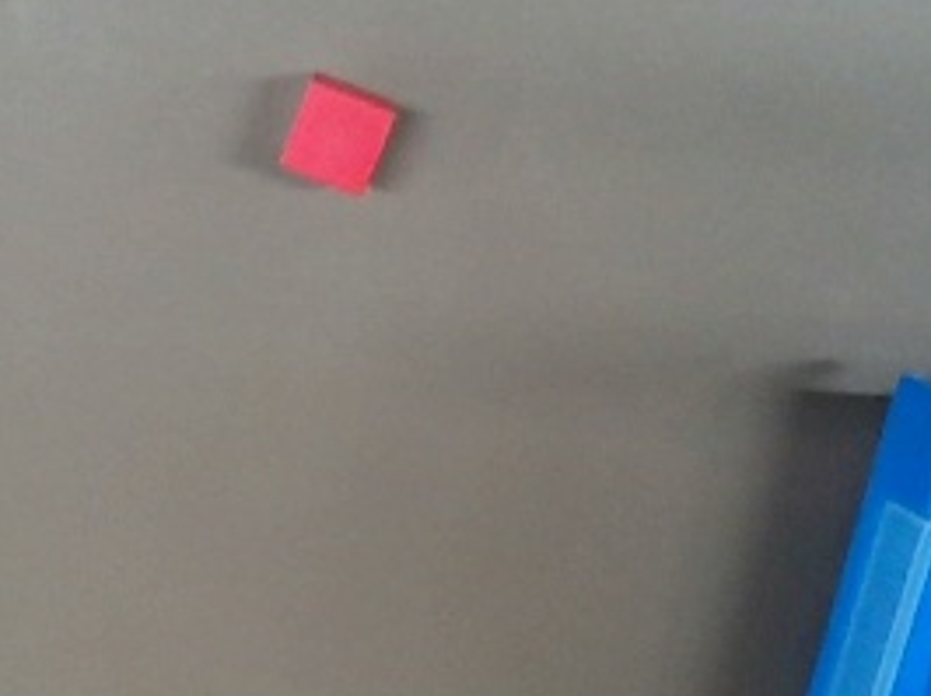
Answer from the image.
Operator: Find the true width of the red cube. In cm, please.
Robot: about 3.5 cm
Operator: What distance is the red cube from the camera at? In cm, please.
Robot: about 52.0 cm
